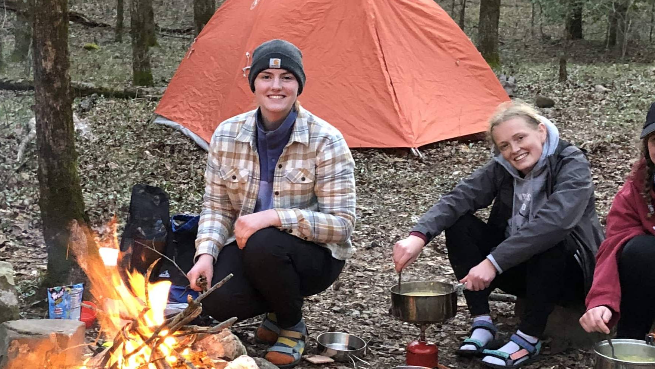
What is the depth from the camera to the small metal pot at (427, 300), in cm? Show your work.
Edges: (391, 301), (457, 302)
Actual size across the line of sight ~ 31.4 cm
Size in pixels = sqrt((457 - 391)**2 + (302 - 301)**2) = 66 px
Focal length ~ 860 px
Distance = focal length * actual size / size in pixels = 860 * 31.4 / 66 = 409.2 cm
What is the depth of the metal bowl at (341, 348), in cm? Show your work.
Edges: (317, 342), (366, 349)
Actual size across the line of sight ~ 26.1 cm
Size in pixels = sqrt((366 - 317)**2 + (349 - 342)**2) = 49 px
Distance = focal length * actual size / size in pixels = 860 * 26.1 / 49 = 458.1 cm
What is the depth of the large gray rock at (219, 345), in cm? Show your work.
Edges: (194, 350), (241, 341)
Actual size across the line of sight ~ 21.9 cm
Size in pixels = sqrt((241 - 194)**2 + (350 - 341)**2) = 48 px
Distance = focal length * actual size / size in pixels = 860 * 21.9 / 48 = 392.4 cm
